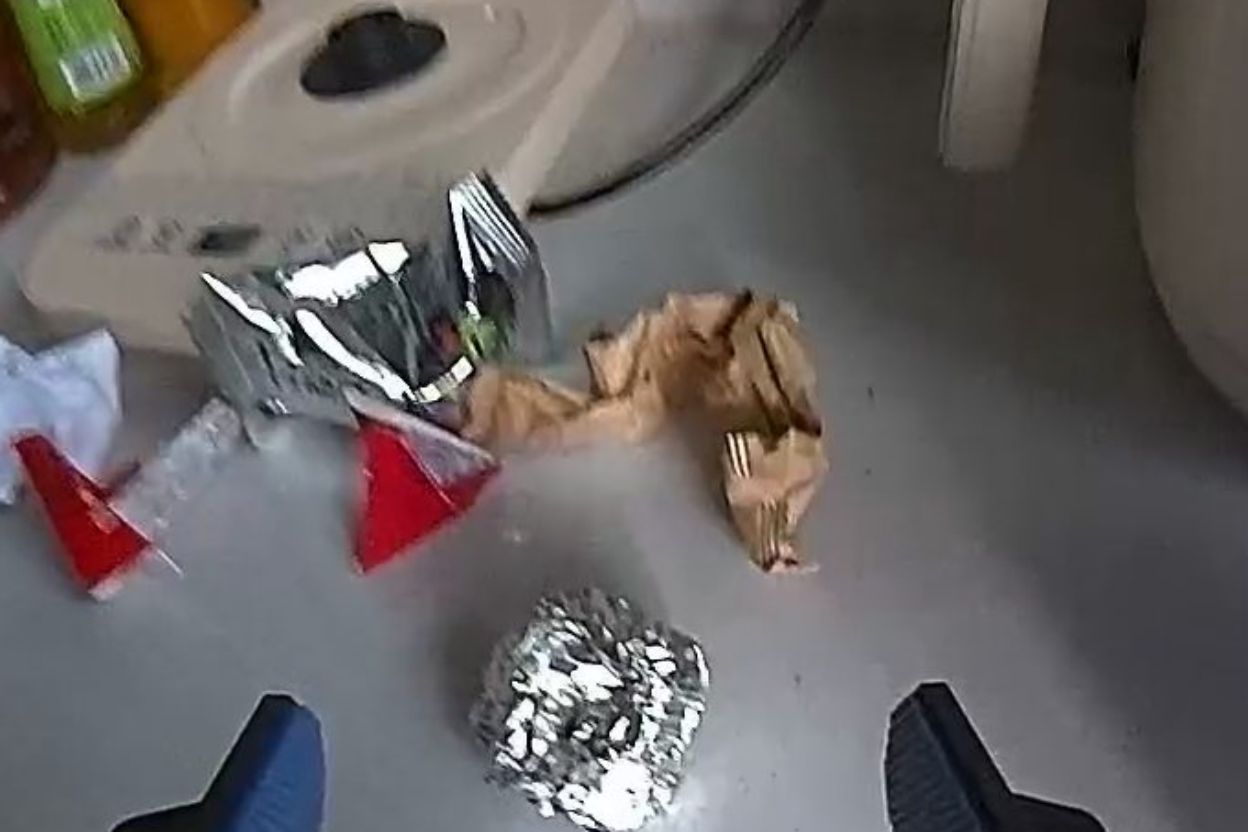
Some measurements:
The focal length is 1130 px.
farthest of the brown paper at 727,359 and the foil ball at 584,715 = The brown paper
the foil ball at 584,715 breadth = 0.042 metres
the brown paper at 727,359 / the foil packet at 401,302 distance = 0.080 metres
